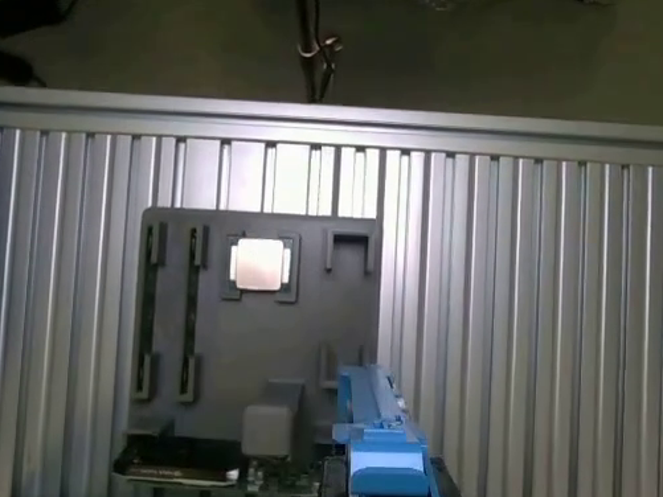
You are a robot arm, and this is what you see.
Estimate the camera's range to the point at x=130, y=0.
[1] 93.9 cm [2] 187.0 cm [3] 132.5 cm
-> [3] 132.5 cm
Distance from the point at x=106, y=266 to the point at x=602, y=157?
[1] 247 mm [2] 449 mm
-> [2] 449 mm
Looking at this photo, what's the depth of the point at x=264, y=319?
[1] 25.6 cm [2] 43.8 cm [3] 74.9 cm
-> [2] 43.8 cm
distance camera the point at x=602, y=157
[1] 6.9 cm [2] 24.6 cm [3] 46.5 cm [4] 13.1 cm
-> [3] 46.5 cm
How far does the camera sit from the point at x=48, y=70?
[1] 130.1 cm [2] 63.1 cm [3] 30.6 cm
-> [1] 130.1 cm
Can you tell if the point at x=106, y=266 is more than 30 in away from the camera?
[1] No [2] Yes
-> [1] No
